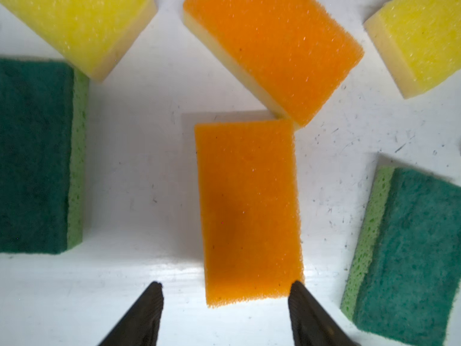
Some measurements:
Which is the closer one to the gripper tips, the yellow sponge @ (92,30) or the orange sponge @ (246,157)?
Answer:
orange sponge
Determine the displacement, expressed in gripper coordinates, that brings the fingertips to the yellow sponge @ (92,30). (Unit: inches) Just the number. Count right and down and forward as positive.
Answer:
(-3.3, -4.2, 3.8)
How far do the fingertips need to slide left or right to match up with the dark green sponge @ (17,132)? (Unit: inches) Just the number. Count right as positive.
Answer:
-5.1
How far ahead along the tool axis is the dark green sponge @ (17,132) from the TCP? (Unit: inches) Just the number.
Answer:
2.5
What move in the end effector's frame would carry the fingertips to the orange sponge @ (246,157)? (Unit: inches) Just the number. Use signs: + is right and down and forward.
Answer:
(0.7, -1.4, 2.7)
